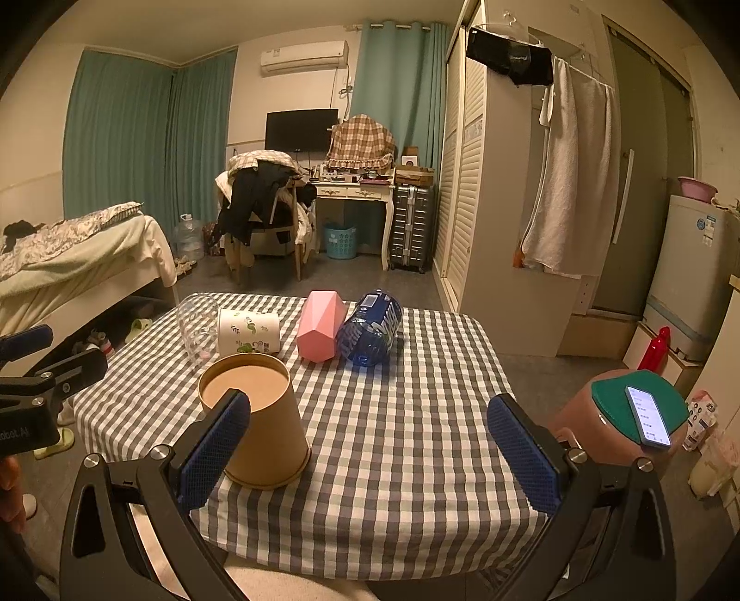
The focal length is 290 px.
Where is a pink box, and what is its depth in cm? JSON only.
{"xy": [324, 311], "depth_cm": 37.4}
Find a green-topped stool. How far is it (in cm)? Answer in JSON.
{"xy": [597, 420], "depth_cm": 33.6}
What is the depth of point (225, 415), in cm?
8.2
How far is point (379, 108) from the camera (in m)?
2.16
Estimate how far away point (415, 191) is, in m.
2.08
